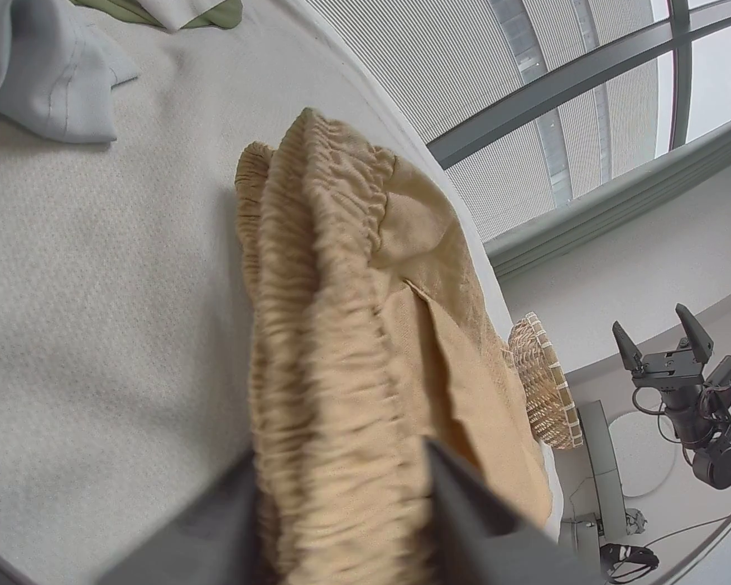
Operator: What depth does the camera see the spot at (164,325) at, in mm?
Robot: 67 millimetres
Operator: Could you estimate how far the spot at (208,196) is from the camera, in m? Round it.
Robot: 0.10 metres
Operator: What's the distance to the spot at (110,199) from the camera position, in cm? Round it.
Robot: 6 centimetres
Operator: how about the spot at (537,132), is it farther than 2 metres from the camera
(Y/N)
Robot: N
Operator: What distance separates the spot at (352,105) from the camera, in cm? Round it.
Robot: 31 centimetres
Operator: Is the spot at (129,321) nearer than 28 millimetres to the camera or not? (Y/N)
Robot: N
